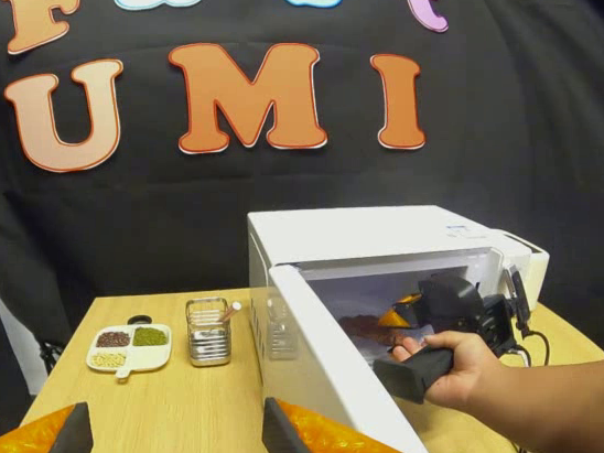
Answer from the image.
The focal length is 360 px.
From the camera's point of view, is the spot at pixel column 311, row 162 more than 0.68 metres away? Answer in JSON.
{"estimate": true}
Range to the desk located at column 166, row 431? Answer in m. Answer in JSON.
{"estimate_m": 0.373}
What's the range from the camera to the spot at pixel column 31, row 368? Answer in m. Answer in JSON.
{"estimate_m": 0.783}
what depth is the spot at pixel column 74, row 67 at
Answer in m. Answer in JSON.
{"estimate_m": 0.621}
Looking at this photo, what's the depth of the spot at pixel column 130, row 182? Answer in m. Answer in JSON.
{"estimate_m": 0.752}
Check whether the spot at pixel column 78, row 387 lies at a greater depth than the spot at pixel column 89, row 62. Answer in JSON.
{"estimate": false}
